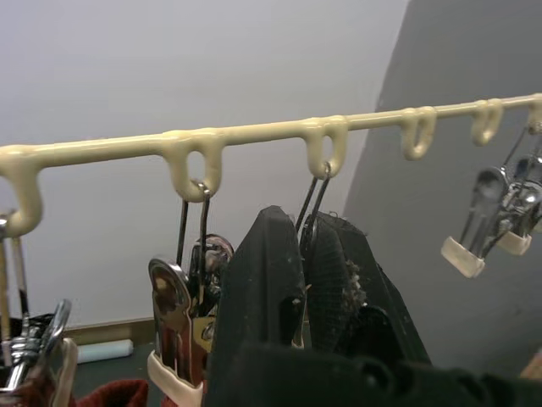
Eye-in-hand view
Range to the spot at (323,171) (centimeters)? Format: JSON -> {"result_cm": 11.1}
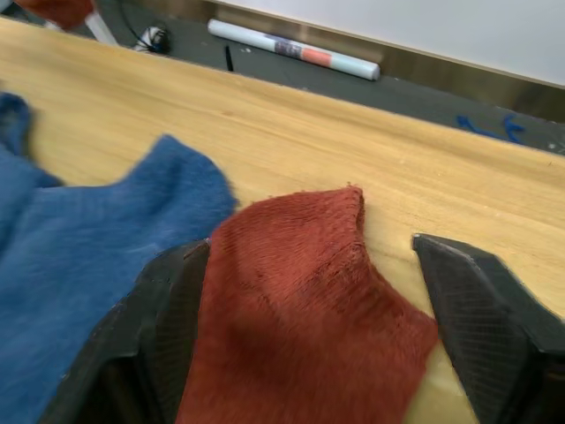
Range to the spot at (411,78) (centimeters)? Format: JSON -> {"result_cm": 95.5}
